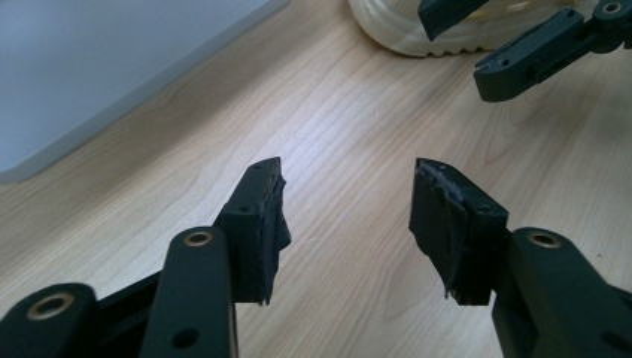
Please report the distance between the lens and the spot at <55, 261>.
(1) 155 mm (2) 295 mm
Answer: (1) 155 mm
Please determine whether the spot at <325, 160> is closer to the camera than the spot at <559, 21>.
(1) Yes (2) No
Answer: (2) No
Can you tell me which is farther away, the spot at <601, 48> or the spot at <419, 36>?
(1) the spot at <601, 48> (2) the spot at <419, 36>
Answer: (2) the spot at <419, 36>
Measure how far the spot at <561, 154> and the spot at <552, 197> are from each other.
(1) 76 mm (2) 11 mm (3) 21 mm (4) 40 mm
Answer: (4) 40 mm
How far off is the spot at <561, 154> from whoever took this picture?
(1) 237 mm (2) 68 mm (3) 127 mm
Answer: (1) 237 mm
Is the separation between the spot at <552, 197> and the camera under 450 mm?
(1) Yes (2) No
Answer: (1) Yes
